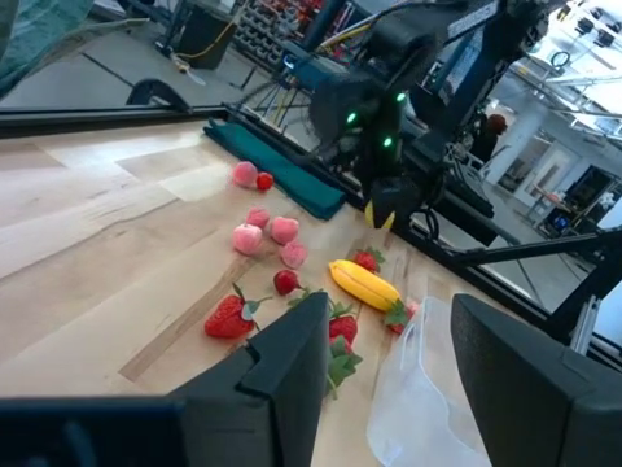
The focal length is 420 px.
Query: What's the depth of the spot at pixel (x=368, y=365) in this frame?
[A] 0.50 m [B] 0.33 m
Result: B
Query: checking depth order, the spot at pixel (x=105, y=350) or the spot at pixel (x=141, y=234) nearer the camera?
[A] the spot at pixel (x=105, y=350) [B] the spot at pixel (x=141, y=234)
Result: A
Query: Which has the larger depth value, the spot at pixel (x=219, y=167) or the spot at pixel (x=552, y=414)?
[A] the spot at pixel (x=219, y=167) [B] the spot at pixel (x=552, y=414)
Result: A
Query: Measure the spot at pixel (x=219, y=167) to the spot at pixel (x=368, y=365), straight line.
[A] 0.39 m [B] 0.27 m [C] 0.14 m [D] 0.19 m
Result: B
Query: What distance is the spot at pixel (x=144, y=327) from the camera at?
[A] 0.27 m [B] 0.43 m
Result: A
